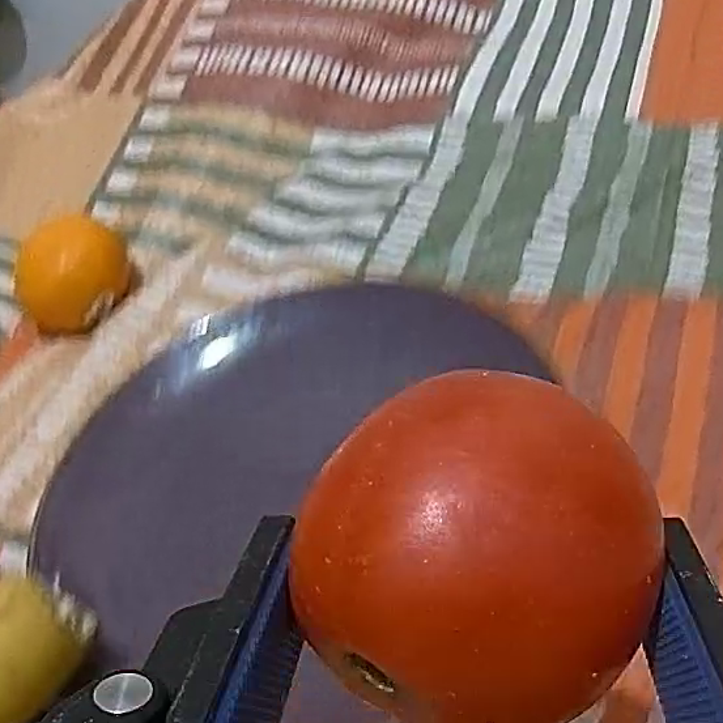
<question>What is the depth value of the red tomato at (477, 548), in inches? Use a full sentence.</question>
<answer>The camera is separated from the red tomato at (477, 548) by 3.4in.</answer>
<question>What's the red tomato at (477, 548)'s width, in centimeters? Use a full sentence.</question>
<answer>A grasp on the red tomato at (477, 548) requires a jaw opening of about 4.4cm.</answer>
